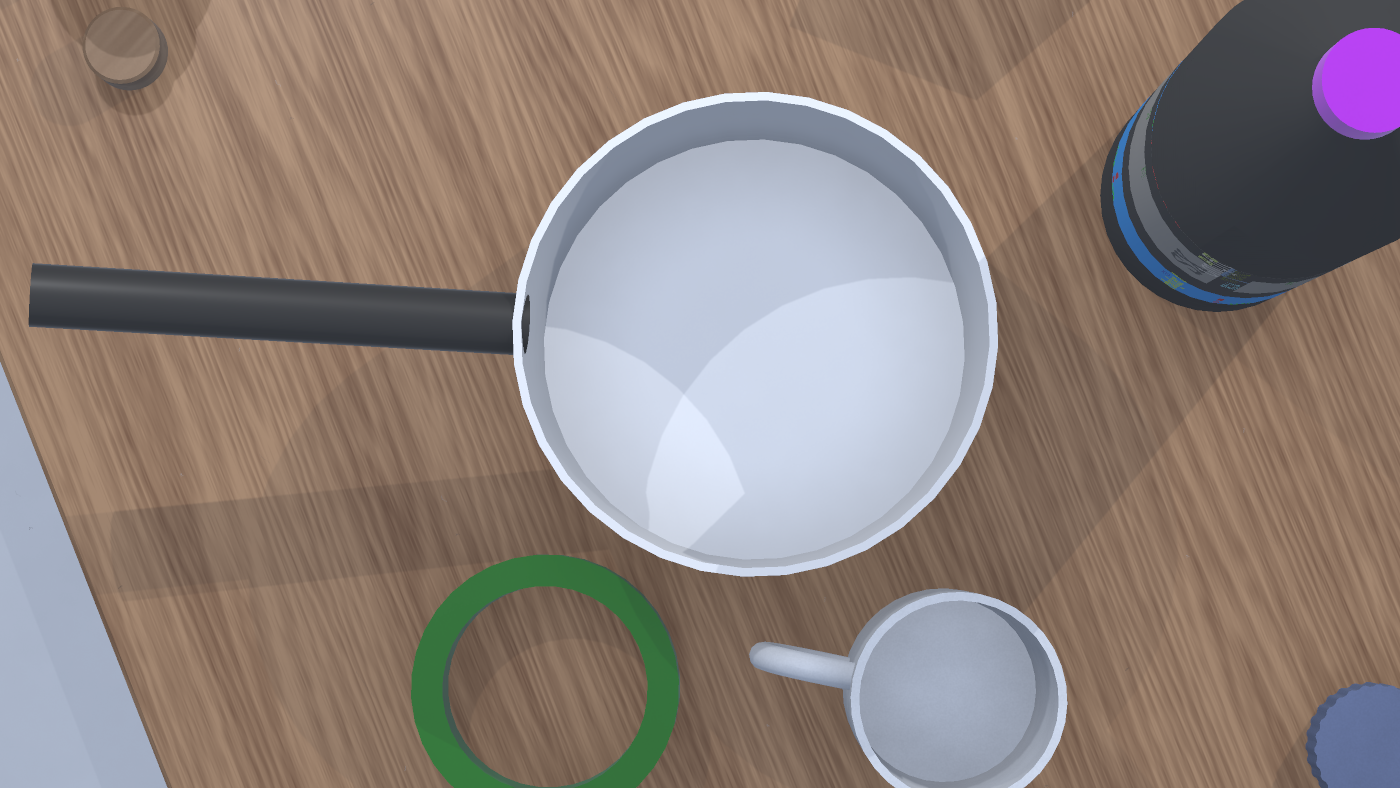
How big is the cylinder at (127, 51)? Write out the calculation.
True span ≈ 3.2 cm
Opposite edges: (94, 18), (155, 79)
Span in the image = √((155 − 94)² + (79 − 18)²) = 86 px
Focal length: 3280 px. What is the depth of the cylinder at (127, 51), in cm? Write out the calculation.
Distance = focal length × true span ÷ span in the image = 3280 × 3.2 ÷ 86 = 122.0 cm
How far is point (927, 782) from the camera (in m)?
1.218
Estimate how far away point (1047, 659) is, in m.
1.152
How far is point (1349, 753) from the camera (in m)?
1.213
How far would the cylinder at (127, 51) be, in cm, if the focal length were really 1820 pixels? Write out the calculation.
Distance = focal length × true span ÷ span in the image = 1820 × 3.2 ÷ 86 = 67.7 cm
